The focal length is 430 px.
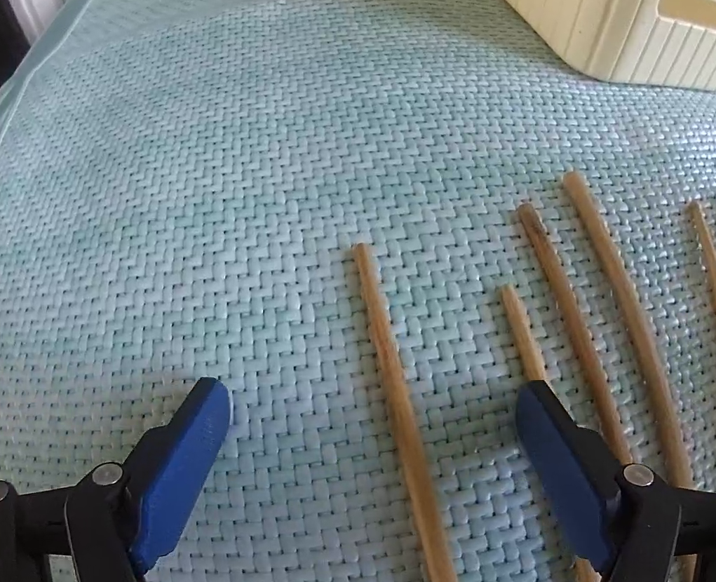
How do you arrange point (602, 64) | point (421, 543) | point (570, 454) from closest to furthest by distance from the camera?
1. point (570, 454)
2. point (421, 543)
3. point (602, 64)

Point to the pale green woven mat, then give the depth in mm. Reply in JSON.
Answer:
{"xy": [233, 159], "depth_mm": 164}

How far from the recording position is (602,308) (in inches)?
5.12

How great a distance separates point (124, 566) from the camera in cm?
5.0

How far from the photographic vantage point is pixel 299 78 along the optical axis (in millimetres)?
188

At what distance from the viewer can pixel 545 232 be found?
0.14 m

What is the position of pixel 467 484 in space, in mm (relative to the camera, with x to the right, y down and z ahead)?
(29, 53, 108)

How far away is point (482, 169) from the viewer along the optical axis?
0.16m

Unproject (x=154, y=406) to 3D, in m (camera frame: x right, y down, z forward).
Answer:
(-0.062, 0.036, 0.120)

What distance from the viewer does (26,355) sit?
0.13m

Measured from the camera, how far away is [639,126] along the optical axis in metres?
0.17

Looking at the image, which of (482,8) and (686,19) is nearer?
(686,19)

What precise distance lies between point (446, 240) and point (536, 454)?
0.08 meters

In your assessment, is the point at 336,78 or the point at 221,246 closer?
the point at 221,246

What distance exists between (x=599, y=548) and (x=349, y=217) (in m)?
0.12

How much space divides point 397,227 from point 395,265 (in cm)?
1.5

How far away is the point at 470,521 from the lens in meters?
0.10

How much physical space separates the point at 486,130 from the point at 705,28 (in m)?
0.16
